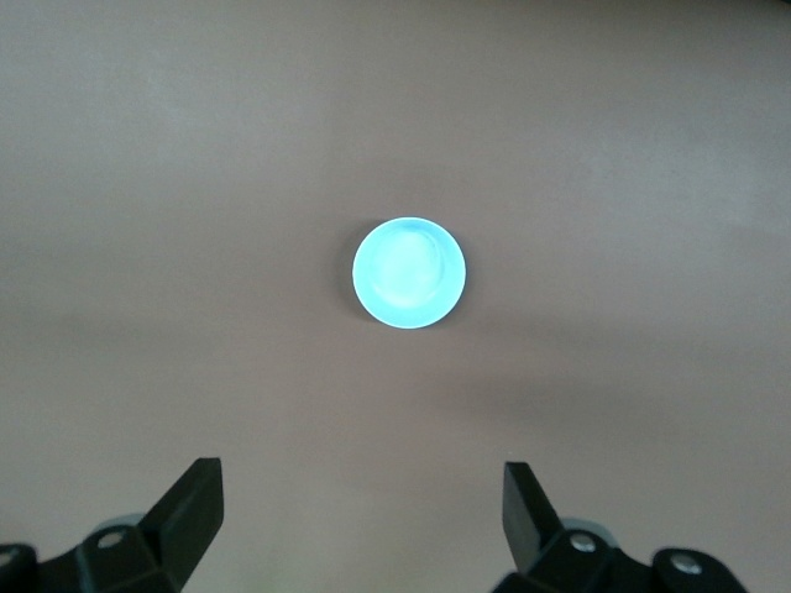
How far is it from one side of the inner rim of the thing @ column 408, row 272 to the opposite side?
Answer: 0.11 meters
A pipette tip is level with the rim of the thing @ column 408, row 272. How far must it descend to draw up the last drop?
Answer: 0.04 meters
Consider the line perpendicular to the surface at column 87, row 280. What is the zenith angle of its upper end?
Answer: 0°
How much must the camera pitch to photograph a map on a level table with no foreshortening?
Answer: 12°
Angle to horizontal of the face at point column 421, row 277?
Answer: 2°
